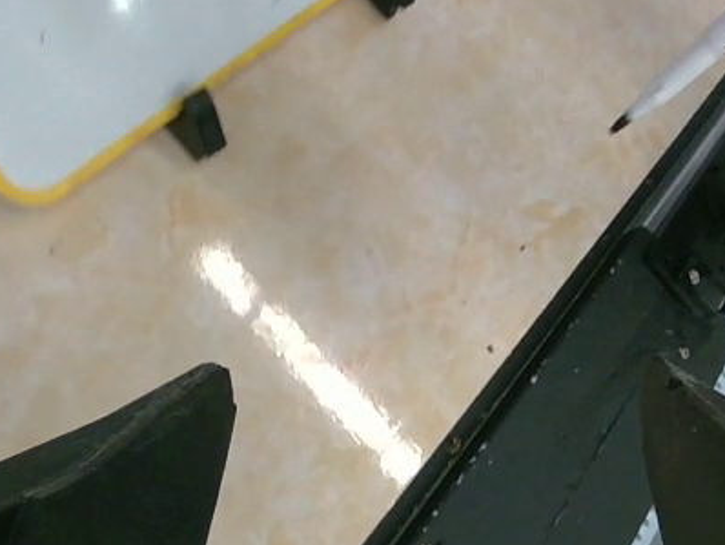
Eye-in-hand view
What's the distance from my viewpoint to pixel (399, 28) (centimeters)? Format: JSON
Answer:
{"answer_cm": 42.8}
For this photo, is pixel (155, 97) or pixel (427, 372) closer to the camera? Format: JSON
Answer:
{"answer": "pixel (155, 97)"}
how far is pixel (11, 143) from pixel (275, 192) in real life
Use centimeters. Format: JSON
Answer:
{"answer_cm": 12.4}
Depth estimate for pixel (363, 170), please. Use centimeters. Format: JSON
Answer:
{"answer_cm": 39.5}
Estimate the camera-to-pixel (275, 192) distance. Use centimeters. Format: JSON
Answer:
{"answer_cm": 36.9}
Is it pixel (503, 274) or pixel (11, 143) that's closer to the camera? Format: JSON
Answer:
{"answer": "pixel (11, 143)"}
